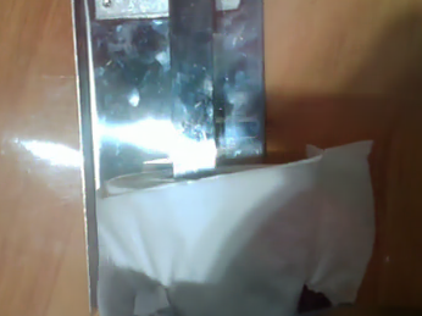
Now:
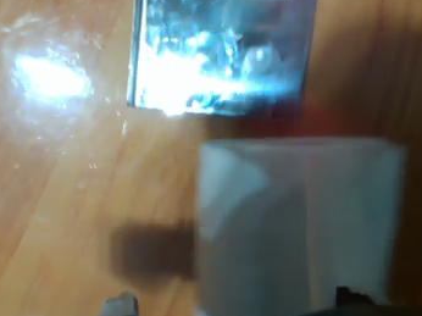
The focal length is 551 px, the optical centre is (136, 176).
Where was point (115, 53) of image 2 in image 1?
[72, 228]
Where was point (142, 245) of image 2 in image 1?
out of view
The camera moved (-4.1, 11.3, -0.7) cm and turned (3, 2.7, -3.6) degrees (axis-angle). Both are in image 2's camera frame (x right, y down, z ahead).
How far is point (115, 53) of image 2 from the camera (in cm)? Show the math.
Match in image 1: (72, 228)
Lens distortion: small
Without the rotation = (72, 228) rotated by (-3, -2.7, 3.6) degrees = (41, 253)
Shift in y = 253 - 53 = 200 px
Pixels from centre = 253 - 176 = 77 px
Depth = (focal length * move down - pixels from centre * move ahead) / shift = (551 * 11.3 - 77 * (-0.7)) / 200 = (6226.3 - (-53.9)) / 200 = 6280.2 / 200 = 31.4 cm
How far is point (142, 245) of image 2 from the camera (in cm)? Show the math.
Match in image 1: out of view, so can't triangulate
Depth by eye ≈ 33.2 cm
